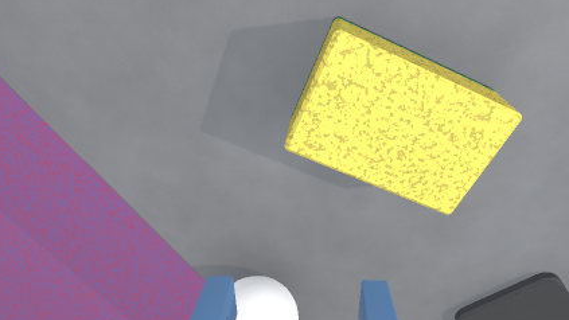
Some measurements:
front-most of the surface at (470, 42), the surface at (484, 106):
surface at (484, 106)
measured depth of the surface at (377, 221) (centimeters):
25.7
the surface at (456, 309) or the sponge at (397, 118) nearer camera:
sponge at (397, 118)
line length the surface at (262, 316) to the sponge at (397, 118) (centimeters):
14.4
